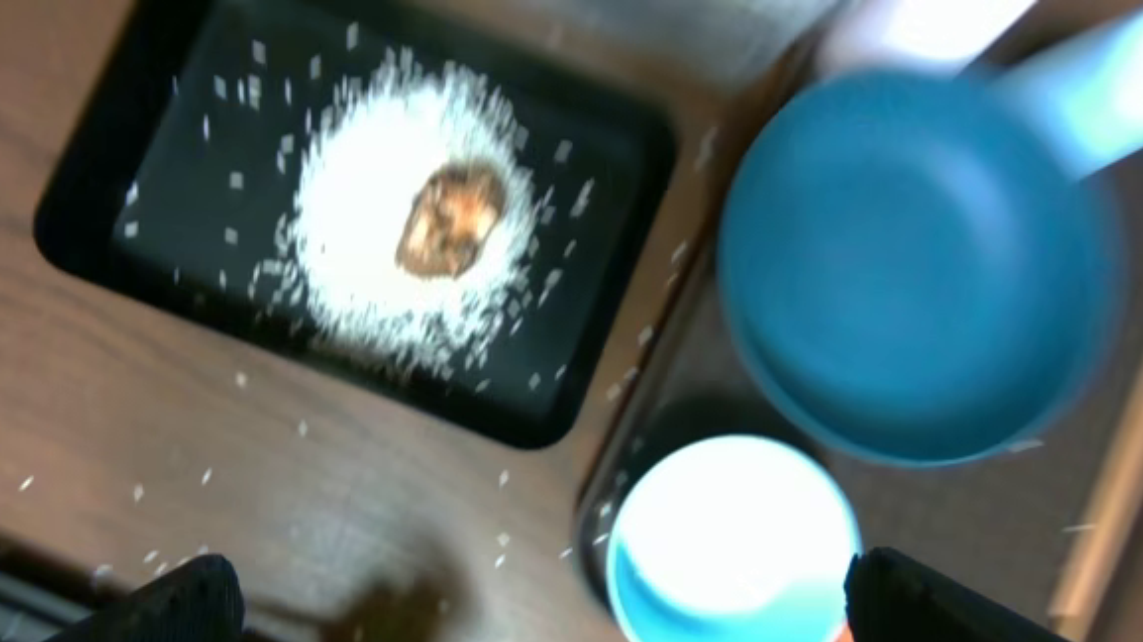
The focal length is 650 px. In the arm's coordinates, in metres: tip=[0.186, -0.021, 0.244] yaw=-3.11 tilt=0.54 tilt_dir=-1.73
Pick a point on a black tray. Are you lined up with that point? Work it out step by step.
Black tray: at (165, 179)
Going straight down, the gripper lands at: (489, 455)
Error right in the image ~ -0.174 m
Error up in the image ~ 0.144 m
Image right, in the arm's axes = (cos(yaw), sin(yaw)) = (cos(-3.11), sin(-3.11)) = (-1.000, -0.032)
Image up, in the arm's axes = (-sin(yaw), cos(yaw)) = (0.032, -1.000)
Move = error right * image right + error up * image up = -0.174 * (-1.000, -0.032) + 0.144 * (0.032, -1.000) = (0.179, -0.138) m
Target = tip + move = (0.186, -0.021) + (0.179, -0.138) = (0.365, -0.159) m
Length of the move = sqrt(0.179**2 + (-0.138)**2) = 0.226 m
Lined up (within 0.02 m)? 0.226 >= 0.02, so no
